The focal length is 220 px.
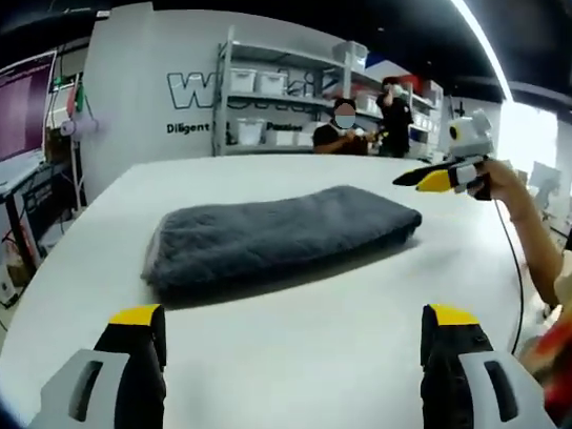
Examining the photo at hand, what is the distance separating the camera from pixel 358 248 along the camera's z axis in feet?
0.939

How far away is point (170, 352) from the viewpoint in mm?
124

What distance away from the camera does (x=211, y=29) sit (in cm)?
194.5

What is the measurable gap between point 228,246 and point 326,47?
12.001 feet

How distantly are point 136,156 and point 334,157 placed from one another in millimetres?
2236

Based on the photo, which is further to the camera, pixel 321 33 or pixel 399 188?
pixel 321 33

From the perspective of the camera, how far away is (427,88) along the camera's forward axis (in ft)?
12.455

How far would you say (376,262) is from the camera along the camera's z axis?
0.255 meters

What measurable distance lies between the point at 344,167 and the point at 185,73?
92.66 inches

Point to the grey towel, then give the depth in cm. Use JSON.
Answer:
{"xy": [278, 233], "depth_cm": 23.8}

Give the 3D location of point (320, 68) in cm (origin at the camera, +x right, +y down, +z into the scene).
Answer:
(46.5, -203.1, 261.3)

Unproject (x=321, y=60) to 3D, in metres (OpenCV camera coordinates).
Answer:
(0.408, -1.834, 2.178)

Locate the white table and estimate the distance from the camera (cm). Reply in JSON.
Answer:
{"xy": [299, 358], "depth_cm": 13.5}

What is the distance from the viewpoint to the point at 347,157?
1.323m

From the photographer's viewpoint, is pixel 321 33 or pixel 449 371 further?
pixel 321 33

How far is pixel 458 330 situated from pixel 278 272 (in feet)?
0.604

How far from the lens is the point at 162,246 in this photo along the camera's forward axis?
0.207 metres

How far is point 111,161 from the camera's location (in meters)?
1.939

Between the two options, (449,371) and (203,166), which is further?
(203,166)
